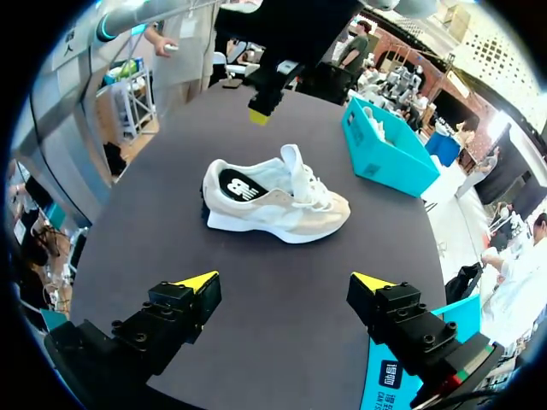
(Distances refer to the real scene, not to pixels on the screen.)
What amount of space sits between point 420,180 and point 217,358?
709 mm

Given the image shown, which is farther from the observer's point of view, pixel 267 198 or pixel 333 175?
pixel 333 175

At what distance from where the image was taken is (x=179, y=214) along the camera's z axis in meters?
0.319

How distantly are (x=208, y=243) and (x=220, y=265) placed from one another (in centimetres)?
4.8

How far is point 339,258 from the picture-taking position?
0.348 m

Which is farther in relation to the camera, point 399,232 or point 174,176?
point 399,232

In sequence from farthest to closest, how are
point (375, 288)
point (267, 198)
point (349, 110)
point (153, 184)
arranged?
point (349, 110) → point (153, 184) → point (267, 198) → point (375, 288)

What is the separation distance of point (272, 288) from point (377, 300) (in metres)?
0.245

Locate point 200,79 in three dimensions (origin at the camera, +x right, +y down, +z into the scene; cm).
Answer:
(-48.8, -75.6, 74.5)

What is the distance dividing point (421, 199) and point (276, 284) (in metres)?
0.633

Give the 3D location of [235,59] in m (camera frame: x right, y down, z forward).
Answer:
(-0.924, -2.807, 2.373)

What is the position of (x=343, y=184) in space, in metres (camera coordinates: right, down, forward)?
(0.158, -0.069, 0.471)

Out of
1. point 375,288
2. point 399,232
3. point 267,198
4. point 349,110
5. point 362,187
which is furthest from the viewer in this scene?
point 349,110

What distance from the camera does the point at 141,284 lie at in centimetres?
22.4

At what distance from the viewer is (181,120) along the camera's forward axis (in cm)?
49.0

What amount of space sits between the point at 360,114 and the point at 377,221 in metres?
0.376

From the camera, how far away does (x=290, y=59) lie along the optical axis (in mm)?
110

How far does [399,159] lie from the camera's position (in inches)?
16.90

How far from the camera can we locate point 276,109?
0.636m

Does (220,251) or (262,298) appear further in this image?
(220,251)

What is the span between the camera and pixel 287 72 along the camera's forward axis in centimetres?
10.9

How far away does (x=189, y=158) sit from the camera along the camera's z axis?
403mm

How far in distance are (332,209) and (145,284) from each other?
371 mm
